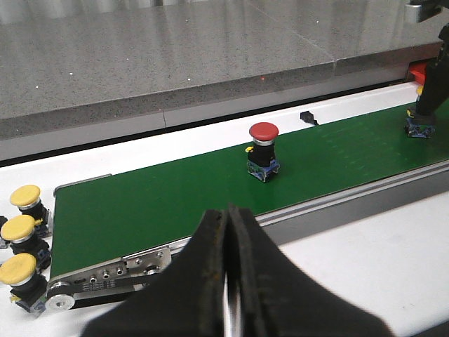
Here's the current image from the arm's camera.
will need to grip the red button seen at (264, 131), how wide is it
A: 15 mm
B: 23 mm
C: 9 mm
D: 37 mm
D
